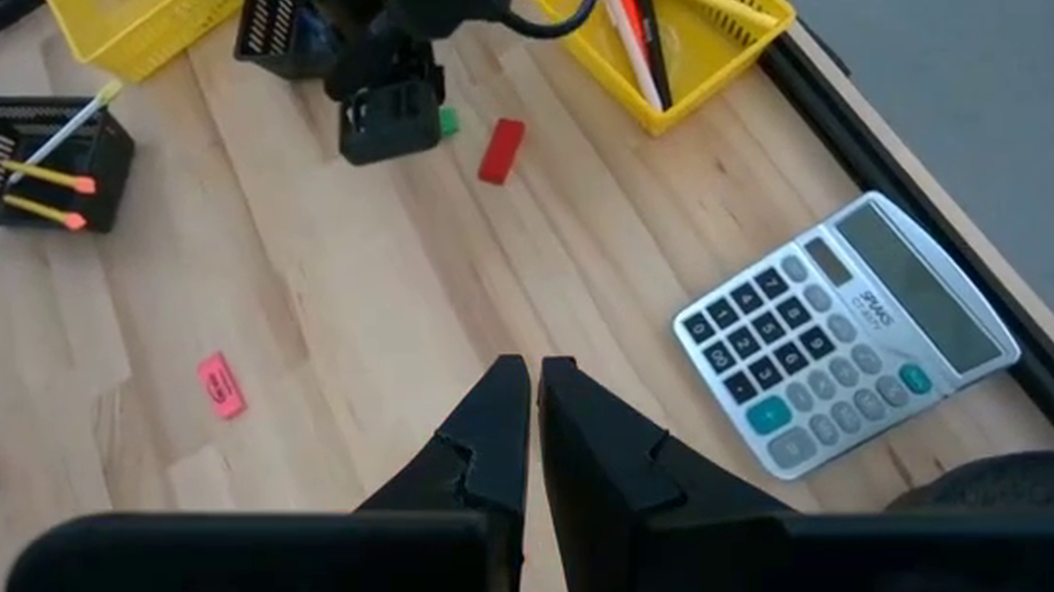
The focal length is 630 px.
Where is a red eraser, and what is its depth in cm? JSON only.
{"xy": [511, 130], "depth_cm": 47.0}
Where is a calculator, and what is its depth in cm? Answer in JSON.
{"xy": [851, 329], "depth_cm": 36.5}
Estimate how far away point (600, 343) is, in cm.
41.9
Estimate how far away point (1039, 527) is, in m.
0.035
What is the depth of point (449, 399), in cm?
43.0
